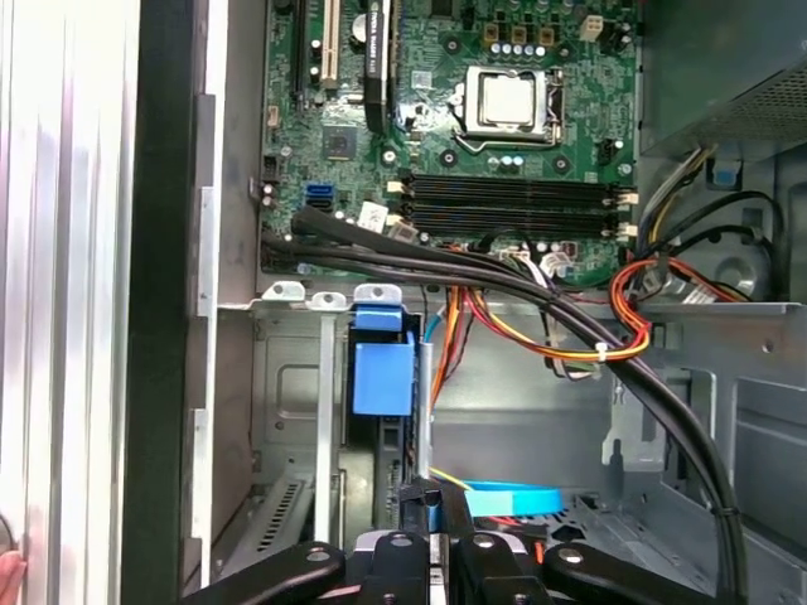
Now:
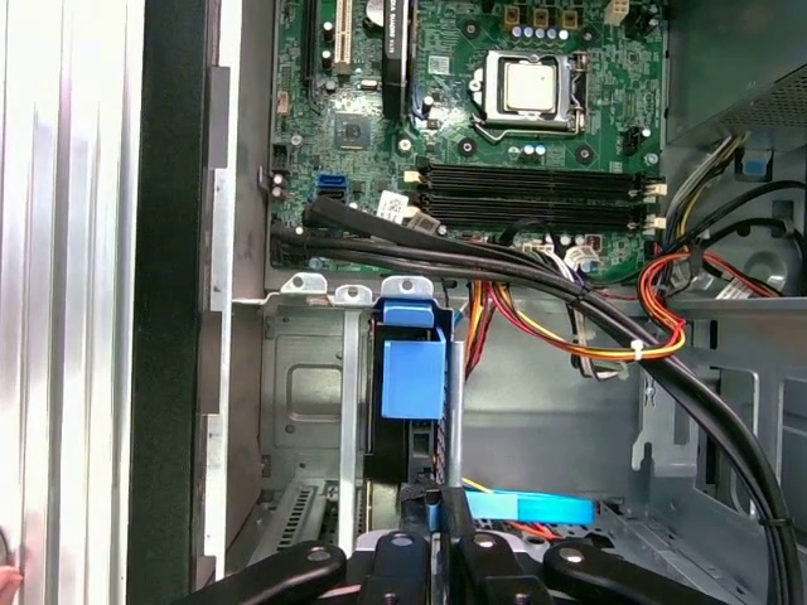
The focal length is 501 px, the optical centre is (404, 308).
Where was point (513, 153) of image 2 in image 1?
[493, 163]
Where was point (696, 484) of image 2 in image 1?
[664, 479]
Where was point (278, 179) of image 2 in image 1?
[268, 189]
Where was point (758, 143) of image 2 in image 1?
[728, 153]
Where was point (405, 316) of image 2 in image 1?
[375, 321]
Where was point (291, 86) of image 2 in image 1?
[281, 100]
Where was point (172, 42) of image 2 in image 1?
[162, 73]
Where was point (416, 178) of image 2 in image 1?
[399, 188]
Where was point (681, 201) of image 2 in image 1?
[653, 209]
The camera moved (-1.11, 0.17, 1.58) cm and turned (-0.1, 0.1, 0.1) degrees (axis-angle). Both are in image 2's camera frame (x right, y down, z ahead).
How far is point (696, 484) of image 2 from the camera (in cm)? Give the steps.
In image 1: (664, 479)
Lens distortion: small
Without the rotation = (664, 479) rotated by (0.1, -0.1, -0.1) degrees = (663, 477)
Disparity in x = 663 - 696 = -33 px
Pixels from centre = 663 - 404 = 259 px
Depth = (focal length * move right - pixels from centre * move ahead) / disparity = (501 * (-1.11) - 259 * 1.58) / (-33) = (-556.11 - 409.22) / (-33) = -965.33 / (-33) = 29.3 cm
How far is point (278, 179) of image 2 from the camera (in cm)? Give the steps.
In image 1: (268, 189)
Lens distortion: small
Without the rotation = (268, 189) rotated by (0.1, -0.1, -0.1) degrees = (267, 188)
Disparity in x = 267 - 278 = -11 px
Pixels from centre = 267 - 404 = -137 px
Depth = (focal length * move right - pixels from centre * move ahead) / disparity = (501 * (-1.11) - (-137) * 1.58) / (-11) = (-556.11 - (-216.46)) / (-11) = -339.65 / (-11) = 30.9 cm
